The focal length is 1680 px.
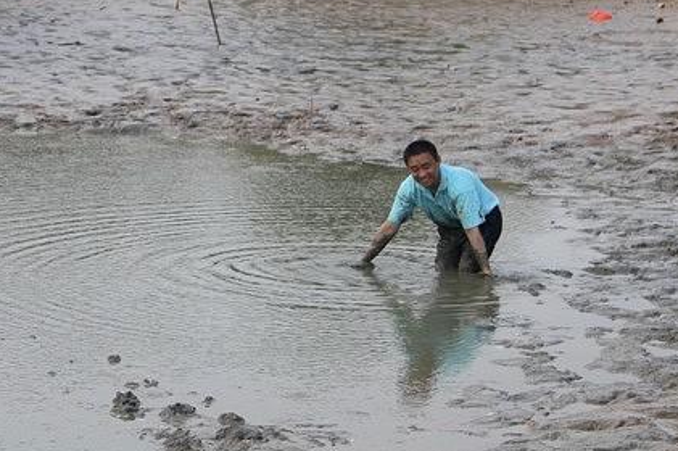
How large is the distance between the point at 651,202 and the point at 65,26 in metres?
10.4

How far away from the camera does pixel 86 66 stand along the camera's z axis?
17399mm

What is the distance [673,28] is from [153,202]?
1064 centimetres

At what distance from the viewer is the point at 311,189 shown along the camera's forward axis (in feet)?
40.0

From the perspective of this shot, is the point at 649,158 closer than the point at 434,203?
No

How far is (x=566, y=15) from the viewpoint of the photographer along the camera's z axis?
22421mm

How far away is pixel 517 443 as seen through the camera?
683 cm

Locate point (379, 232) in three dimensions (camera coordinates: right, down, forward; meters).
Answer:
(0.23, 0.04, 9.77)

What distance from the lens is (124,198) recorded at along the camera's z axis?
38.0 ft

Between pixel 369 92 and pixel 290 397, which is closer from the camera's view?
pixel 290 397

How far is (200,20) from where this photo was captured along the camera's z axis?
21219mm

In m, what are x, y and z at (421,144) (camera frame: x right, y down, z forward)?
(0.45, -0.45, 9.32)

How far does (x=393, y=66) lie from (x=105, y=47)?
3287mm

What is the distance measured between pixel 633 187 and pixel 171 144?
3913 millimetres

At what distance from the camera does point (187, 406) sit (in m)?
7.20

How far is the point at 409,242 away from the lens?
10.6 m

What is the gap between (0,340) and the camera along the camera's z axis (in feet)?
26.9

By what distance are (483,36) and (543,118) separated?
18.6 ft

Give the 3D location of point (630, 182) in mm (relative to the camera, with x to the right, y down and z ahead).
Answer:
(2095, -310, 12246)

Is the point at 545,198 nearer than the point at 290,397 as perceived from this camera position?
No

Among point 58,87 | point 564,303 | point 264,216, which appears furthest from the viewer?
point 58,87

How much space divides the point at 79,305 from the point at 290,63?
371 inches

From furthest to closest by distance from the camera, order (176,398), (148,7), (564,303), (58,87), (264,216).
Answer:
(148,7), (58,87), (264,216), (564,303), (176,398)
